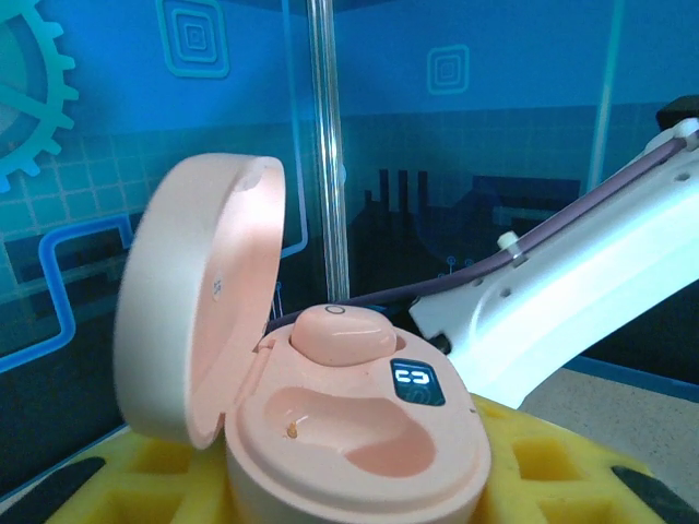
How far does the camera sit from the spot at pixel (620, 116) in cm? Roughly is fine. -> 60
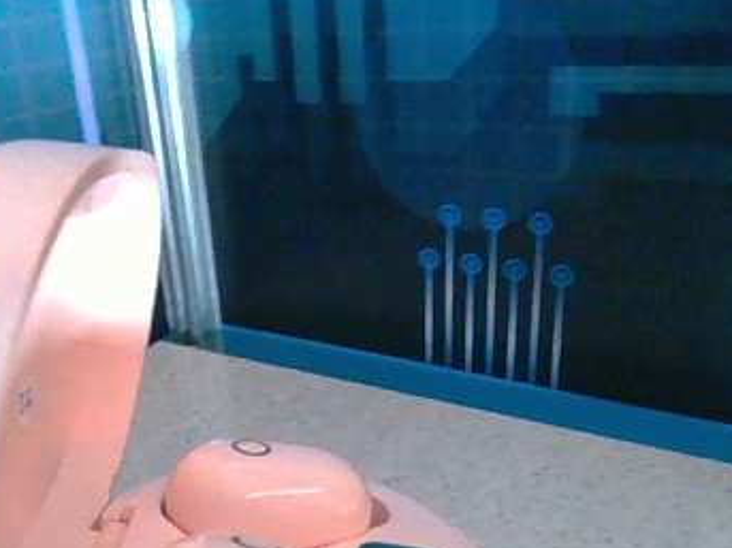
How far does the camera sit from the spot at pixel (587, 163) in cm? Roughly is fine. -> 61
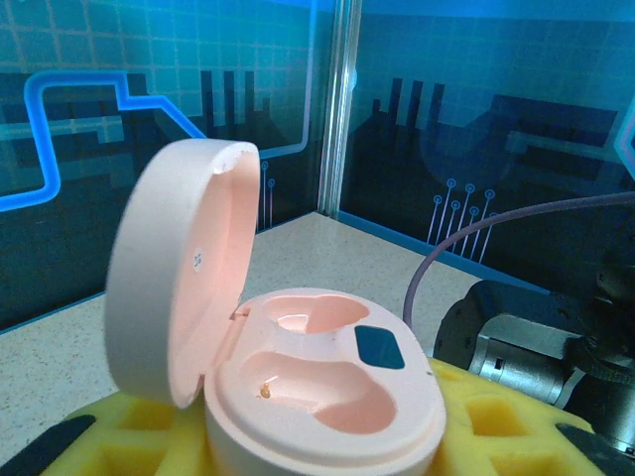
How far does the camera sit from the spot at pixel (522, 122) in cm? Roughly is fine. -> 62
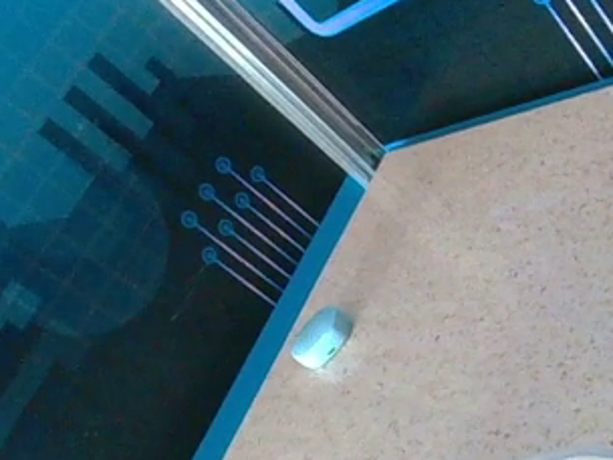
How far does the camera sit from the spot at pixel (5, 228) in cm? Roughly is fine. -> 74
